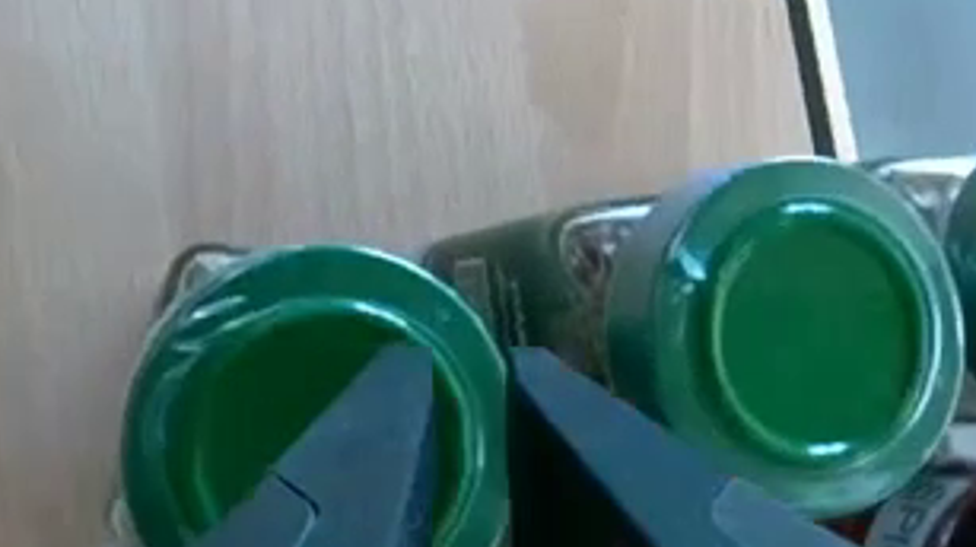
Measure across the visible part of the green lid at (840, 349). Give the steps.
Real size ≈ 4.5 cm
Edge pixels: (648, 221), (950, 422)
Apparent size = √((950 - 648)² + (422 - 221)²) = 363 px
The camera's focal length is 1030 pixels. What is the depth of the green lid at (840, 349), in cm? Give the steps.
Depth = focal length × real size / apparent size = 1030 × 4.5 / 363 = 12.8 cm
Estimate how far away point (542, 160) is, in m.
0.233
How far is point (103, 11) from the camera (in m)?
0.216
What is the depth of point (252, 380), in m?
0.110
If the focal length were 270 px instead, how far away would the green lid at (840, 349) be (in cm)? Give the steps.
Depth = focal length × real size / apparent size = 270 × 4.5 / 363 = 3.3 cm
